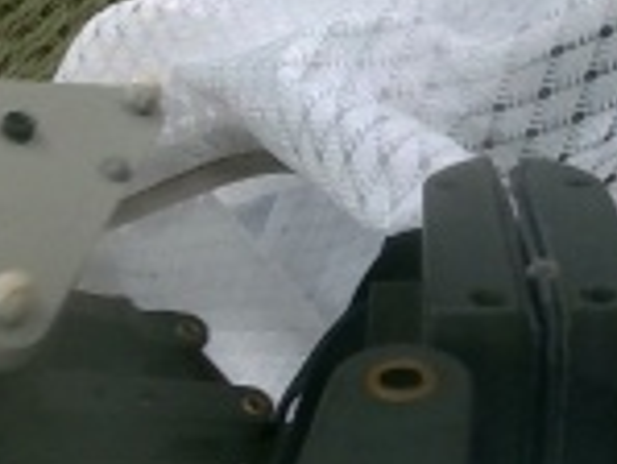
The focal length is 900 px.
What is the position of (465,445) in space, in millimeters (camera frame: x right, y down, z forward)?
(11, 15, 64)

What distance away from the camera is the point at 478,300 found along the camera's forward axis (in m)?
0.083

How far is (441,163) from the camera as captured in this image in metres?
0.133

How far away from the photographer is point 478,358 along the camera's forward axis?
79mm

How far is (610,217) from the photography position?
3.62 inches

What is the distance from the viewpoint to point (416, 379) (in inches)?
2.88

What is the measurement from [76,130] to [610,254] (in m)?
0.080

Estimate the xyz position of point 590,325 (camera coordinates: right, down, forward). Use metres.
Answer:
(0.025, 0.008, 0.077)

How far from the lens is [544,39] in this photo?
6.44 inches

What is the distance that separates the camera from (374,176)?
14.2 cm

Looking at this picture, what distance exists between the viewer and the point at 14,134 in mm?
124

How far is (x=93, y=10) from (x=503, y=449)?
27.6cm

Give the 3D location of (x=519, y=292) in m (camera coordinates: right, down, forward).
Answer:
(0.020, 0.006, 0.082)

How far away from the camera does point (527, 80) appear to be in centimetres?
16.2
